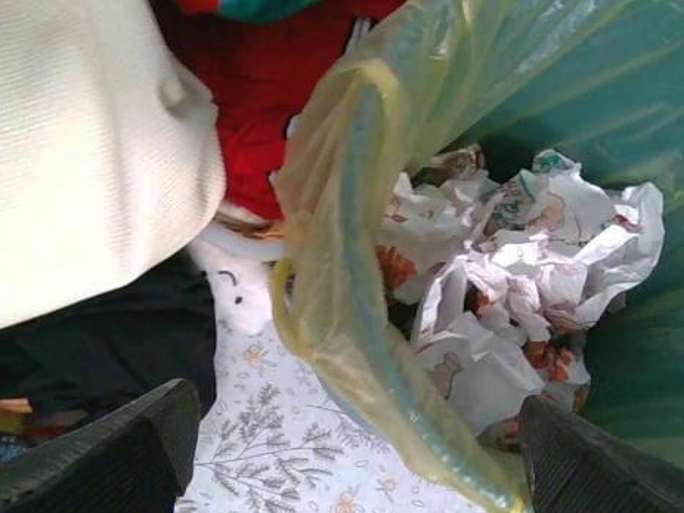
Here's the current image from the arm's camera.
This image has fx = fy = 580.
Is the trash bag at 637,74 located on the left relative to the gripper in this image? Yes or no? no
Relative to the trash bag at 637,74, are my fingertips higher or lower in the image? lower
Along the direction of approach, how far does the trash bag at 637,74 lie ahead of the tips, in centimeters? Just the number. 22
